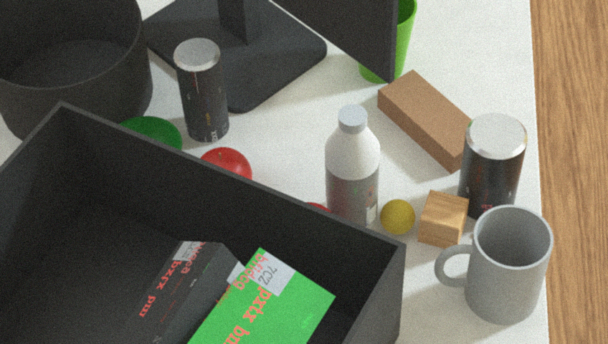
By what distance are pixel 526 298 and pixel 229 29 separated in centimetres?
54.9

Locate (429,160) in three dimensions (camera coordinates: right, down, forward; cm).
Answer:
(14.9, -1.3, 126.0)

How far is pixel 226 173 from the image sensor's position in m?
1.040

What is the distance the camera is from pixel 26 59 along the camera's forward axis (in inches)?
54.27

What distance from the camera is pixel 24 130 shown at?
1.272 meters

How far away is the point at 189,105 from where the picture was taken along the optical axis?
48.59 inches

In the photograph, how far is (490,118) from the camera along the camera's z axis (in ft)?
3.732

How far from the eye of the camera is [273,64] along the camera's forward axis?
1354 millimetres

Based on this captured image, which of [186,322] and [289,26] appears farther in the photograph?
[289,26]

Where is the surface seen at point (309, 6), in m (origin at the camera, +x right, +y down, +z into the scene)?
(0.006, -0.185, 1.183)

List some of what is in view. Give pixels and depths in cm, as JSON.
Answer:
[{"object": "box", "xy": [426, 117], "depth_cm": 125.9}, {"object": "can", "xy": [202, 89], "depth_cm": 120.8}]

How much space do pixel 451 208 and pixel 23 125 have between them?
51.7 centimetres

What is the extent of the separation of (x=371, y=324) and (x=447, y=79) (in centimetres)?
46.6

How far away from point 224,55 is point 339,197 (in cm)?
31.9

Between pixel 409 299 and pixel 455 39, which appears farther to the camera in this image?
pixel 455 39

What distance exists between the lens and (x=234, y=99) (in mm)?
1317

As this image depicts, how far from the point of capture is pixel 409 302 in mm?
1139

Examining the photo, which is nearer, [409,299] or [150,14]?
[409,299]
